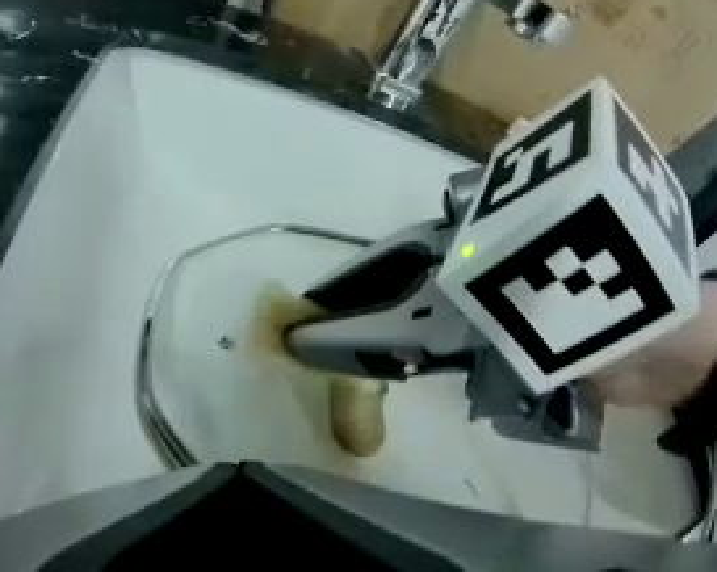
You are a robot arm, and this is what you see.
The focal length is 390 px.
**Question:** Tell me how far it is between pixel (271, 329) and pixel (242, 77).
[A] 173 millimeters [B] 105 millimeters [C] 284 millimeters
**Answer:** [A]

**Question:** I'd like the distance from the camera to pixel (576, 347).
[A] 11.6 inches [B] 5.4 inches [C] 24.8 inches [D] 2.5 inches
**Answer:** [B]

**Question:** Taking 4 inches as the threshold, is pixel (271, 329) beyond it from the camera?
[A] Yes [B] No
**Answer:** [A]

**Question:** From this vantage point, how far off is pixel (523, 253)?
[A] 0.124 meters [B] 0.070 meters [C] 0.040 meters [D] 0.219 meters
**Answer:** [A]

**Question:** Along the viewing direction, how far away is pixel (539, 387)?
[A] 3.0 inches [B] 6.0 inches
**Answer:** [B]

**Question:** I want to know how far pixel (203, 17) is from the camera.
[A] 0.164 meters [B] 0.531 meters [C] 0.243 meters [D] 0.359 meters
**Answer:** [C]

